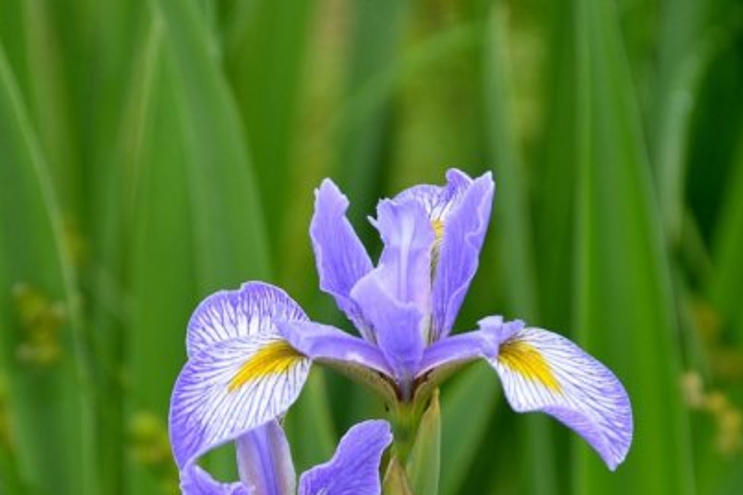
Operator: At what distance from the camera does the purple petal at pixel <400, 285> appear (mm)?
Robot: 427 millimeters.
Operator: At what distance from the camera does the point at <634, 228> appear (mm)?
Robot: 615 millimeters.
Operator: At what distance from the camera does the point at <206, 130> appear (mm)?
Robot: 598 millimeters.
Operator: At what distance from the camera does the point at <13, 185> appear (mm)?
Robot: 598 millimeters.
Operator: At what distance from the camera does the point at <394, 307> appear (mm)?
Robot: 419 millimeters.
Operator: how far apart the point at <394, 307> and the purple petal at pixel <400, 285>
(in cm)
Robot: Straight line: 0.9 centimeters.
